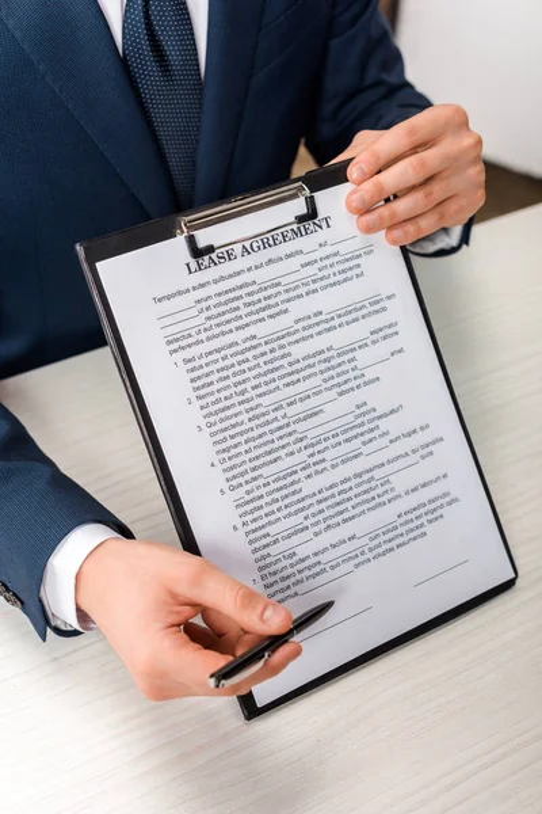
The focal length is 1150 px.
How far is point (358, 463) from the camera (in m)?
0.765
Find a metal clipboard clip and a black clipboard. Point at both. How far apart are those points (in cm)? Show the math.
Metal clipboard clip: at (244, 209), depth ≈ 73.2 cm
Black clipboard: at (142, 414), depth ≈ 71.5 cm
Gap in the image plane ≈ 14.5 cm
Depth gap = 73.2 − 71.5 = 1.7 cm
Total distance = √(gap in the image plane² + depth gap²) = √(14.5² + 1.7²) = 14.6 cm
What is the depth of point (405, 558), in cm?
77.3
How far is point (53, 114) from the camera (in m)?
0.849
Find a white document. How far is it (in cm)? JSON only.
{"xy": [309, 425], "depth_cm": 74.9}
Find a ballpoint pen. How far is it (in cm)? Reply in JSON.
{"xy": [264, 650], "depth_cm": 67.2}
